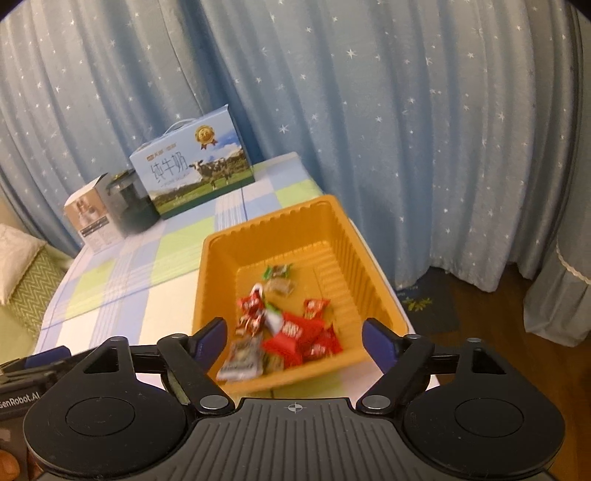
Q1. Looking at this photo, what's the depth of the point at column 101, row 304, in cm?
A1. 49.3

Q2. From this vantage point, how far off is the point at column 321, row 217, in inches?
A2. 16.7

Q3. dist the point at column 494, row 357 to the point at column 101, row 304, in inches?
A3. 25.6

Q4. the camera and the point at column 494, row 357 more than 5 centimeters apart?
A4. yes

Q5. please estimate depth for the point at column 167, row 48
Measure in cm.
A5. 55.4

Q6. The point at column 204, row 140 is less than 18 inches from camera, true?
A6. no

